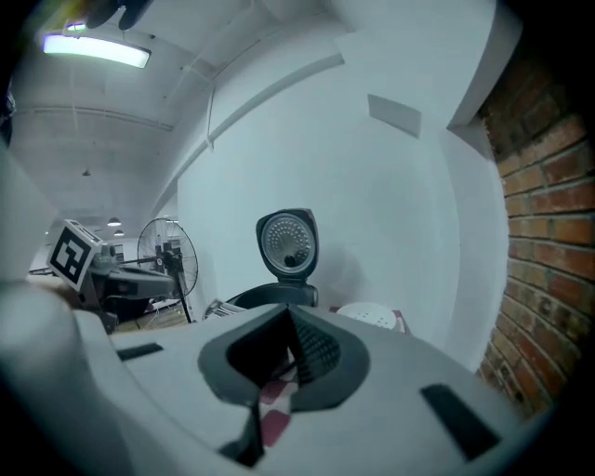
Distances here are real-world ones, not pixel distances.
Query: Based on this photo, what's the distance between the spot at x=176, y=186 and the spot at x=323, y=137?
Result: 227.6 cm
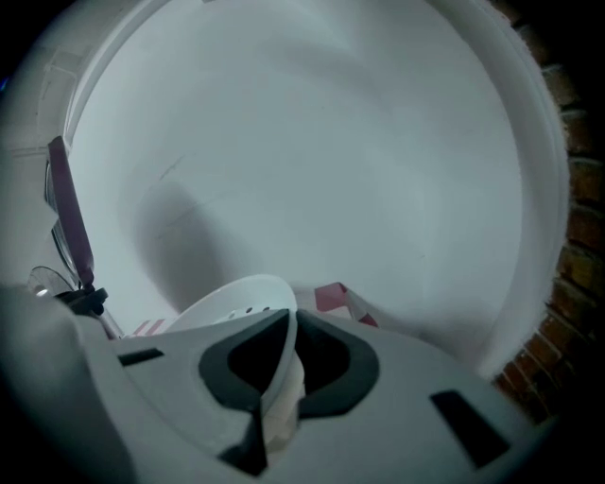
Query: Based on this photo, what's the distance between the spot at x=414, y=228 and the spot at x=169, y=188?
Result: 43.2 cm
